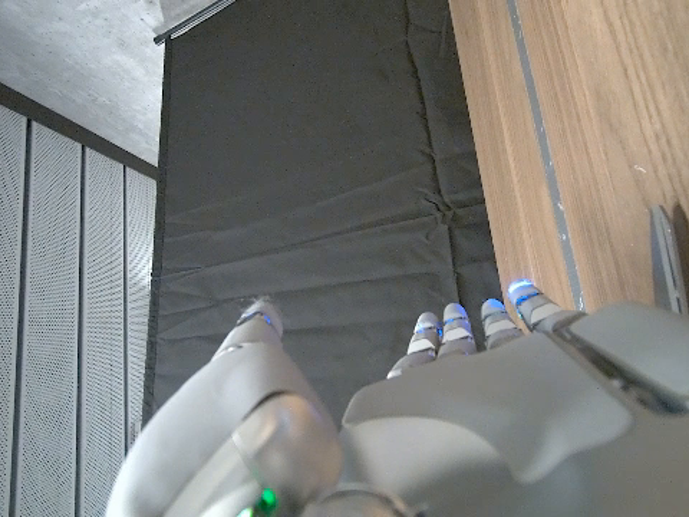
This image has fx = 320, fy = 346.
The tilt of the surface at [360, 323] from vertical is 7 degrees.
